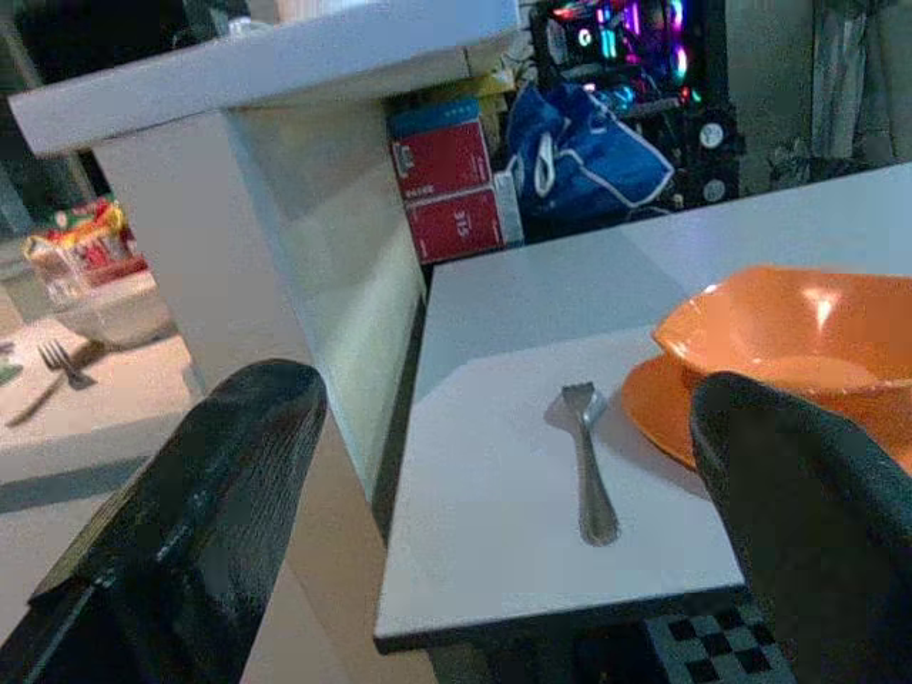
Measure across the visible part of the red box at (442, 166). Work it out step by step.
Actual size ≈ 10.4 cm
Edge pixels: (434, 129), (449, 193)
Size in the image = √((449 - 434)² + (193 - 129)²) = 66 px
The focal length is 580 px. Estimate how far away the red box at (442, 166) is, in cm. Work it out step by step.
Depth = focal length × actual size / size in the image = 580 × 10.4 / 66 = 91.4 cm
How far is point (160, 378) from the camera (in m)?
0.536
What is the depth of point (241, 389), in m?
0.082
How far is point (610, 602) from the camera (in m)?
0.290
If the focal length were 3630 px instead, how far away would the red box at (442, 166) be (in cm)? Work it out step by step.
Depth = focal length × actual size / size in the image = 3630 × 10.4 / 66 = 572.0 cm
